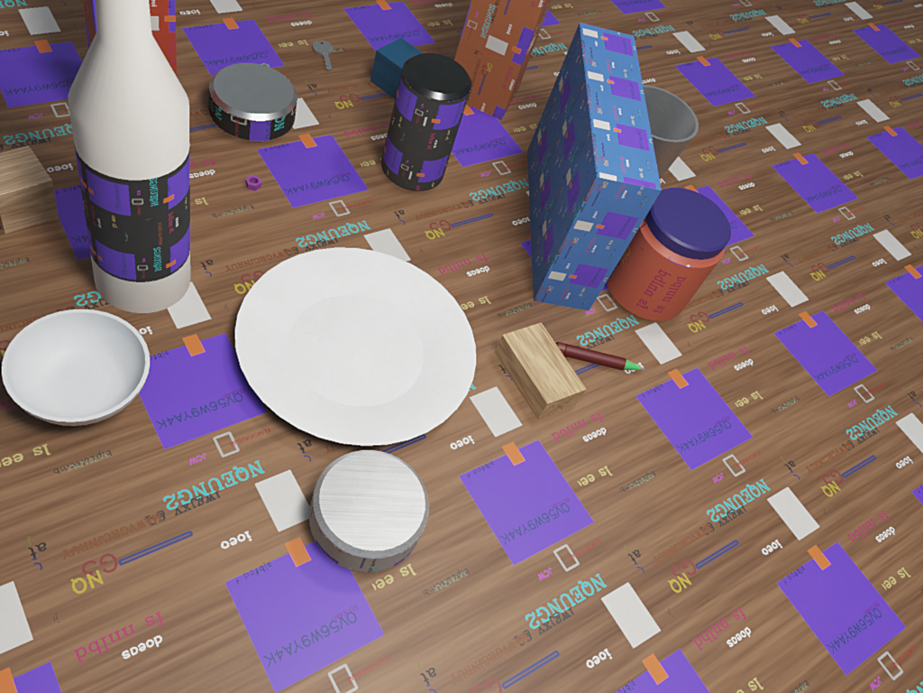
- What distance is the can at x=424, y=121 from the camera at? Reply in plain English.
- Close to 78.0 centimetres.
- Measure the can at x=424, y=121 to the block at x=539, y=370, straight line. Reply in plain English.
- ~25.6 centimetres
- How far does the spot at pixel x=426, y=164 lie from the point of view of this shot? Reply in plain English.
- Looks like 82.3 centimetres.
- The block at x=539, y=370 closer than 30 centimetres to the lens?
- nope
- Looking at this photo, what's the depth of the spot at pixel x=8, y=669? Reply in plain English.
- Maybe 52.0 centimetres.
- For the spot at pixel x=383, y=549 and the spot at pixel x=299, y=100, whose distance to the camera is larger? Reply in plain English.
- The spot at pixel x=299, y=100 is further.
- Please determine whether the spot at pixel x=82, y=78 is closer to the camera than the spot at pixel x=643, y=251.
- yep
